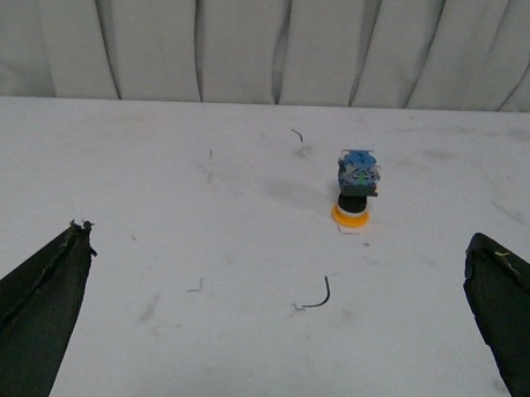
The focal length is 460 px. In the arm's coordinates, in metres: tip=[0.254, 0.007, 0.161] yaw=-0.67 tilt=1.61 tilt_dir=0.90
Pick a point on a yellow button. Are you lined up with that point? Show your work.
Yellow button: at (355, 189)
Where the gripper would land if it went straight down: below the image
Error right in the image ≈ 0.119 m
Error up in the image ≈ 0.294 m
Image right, in the arm's axes = (cos(yaw), sin(yaw)) = (cos(-0.67), sin(-0.67)) = (0.784, -0.621)
Image up, in the arm's axes = (-sin(yaw), cos(yaw)) = (0.621, 0.784)
Move = error right * image right + error up * image up = 0.119 * (0.784, -0.621) + 0.294 * (0.621, 0.784) = (0.276, 0.157) m
New position = tip + move = (0.254, 0.007) + (0.276, 0.157) = (0.530, 0.164) m
Length of the move = sqrt(0.276^2 + 0.157^2) = 0.318 m
Lined up (within 0.02 m)? 0.318 >= 0.02, so no
